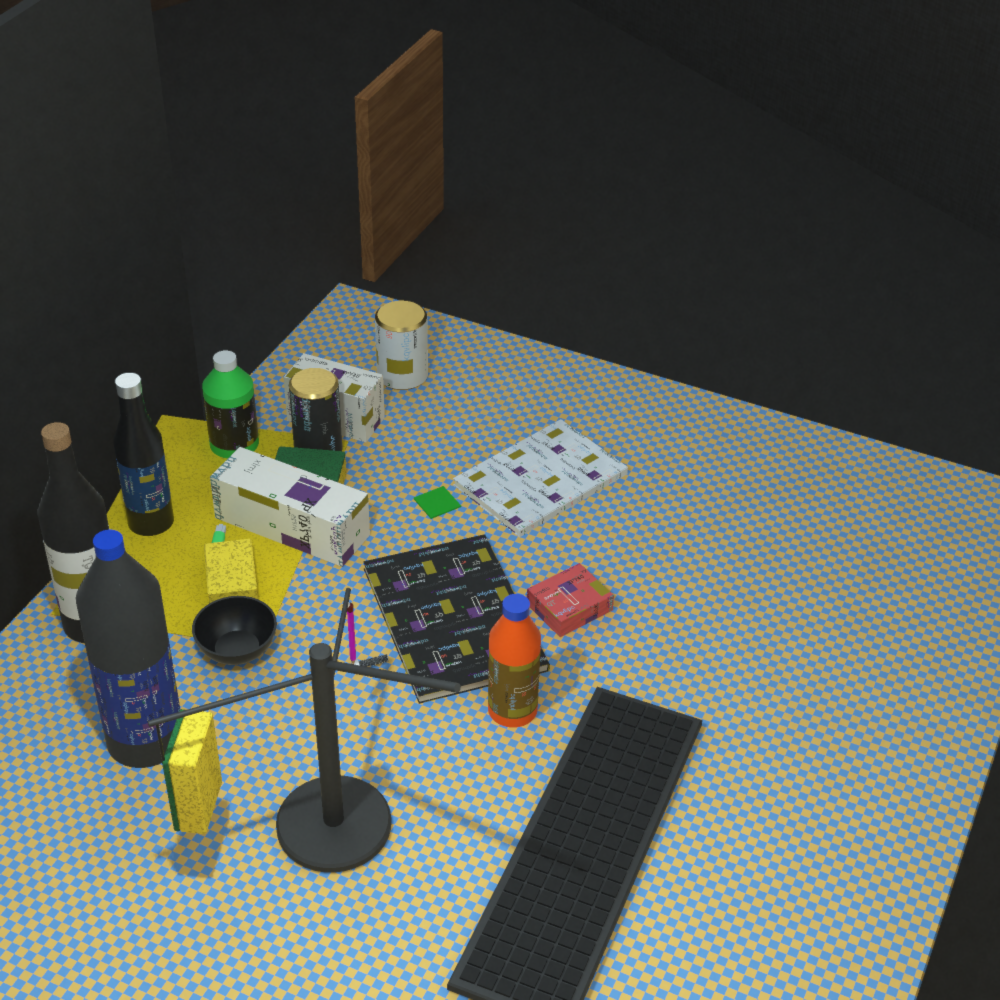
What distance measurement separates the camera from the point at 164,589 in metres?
2.098

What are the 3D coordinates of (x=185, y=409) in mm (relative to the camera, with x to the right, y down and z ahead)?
(-544, -157, 2899)

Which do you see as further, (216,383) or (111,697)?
(216,383)

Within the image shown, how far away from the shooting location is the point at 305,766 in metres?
1.893

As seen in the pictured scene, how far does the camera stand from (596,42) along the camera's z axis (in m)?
4.831

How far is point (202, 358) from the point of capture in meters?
3.674

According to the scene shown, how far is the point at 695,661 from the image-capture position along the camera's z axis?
2.024m

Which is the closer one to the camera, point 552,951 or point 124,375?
point 552,951

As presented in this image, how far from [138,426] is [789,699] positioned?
85.7 cm

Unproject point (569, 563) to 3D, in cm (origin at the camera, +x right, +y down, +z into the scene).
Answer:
(8.9, 8.1, 214.8)

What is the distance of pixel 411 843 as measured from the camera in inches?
71.51

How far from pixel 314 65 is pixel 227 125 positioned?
39.9cm

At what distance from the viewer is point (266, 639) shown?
201.9 centimetres

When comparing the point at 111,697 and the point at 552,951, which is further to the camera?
the point at 111,697

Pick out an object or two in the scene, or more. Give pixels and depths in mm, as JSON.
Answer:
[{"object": "box", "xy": [291, 506], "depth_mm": 2109}, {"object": "sponge", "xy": [192, 772], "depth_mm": 1649}]

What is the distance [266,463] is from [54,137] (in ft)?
1.913

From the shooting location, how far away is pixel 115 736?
1859 millimetres

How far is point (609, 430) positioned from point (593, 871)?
760 millimetres
